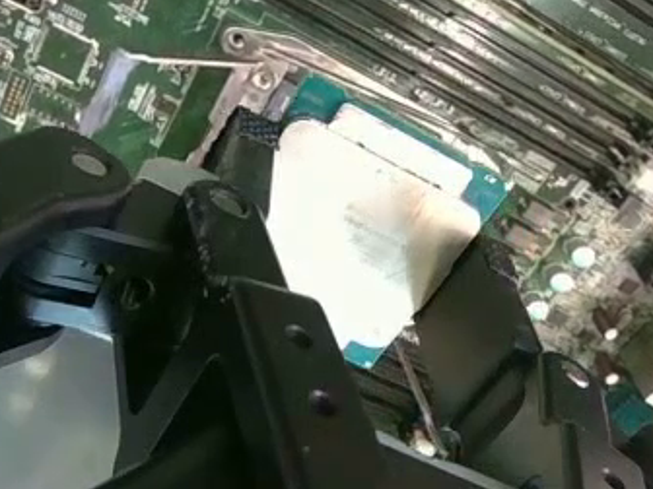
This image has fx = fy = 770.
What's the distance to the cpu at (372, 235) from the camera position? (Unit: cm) 15.1 cm
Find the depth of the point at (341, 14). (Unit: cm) 23.4 cm
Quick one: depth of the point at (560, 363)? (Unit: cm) 12.6 cm
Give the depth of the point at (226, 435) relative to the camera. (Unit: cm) 8.2 cm
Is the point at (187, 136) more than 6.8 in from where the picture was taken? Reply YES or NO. YES
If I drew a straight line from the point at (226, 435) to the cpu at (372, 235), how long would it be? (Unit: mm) 76 mm
